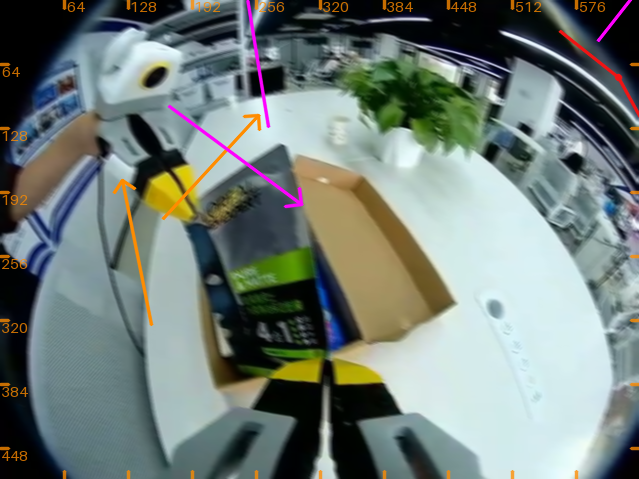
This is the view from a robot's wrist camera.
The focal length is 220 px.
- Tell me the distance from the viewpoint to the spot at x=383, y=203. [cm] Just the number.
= 37.1
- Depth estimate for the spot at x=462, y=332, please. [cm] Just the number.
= 26.0
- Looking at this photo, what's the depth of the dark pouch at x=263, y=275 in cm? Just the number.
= 13.6
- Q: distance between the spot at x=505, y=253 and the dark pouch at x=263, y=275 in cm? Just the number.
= 51.6
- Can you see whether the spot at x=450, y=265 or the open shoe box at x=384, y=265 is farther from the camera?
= spot at x=450, y=265
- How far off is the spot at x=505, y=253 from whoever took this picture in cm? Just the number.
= 36.2
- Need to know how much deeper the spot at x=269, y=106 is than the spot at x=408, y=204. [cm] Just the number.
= 56.6
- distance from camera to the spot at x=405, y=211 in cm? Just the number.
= 43.2
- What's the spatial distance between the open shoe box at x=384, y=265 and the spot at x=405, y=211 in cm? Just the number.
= 18.8
